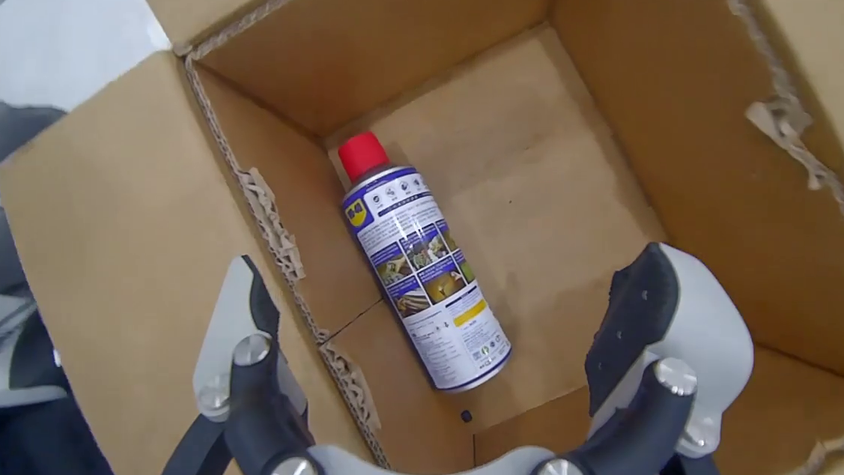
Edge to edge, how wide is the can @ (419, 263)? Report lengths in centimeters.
5.9 centimeters.
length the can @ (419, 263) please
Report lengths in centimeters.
19.3 centimeters.
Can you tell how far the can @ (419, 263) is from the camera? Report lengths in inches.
9.3 inches.
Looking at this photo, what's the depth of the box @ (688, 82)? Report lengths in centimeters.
18.3 centimeters.
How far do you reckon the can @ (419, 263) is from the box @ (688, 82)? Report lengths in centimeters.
18.7 centimeters.
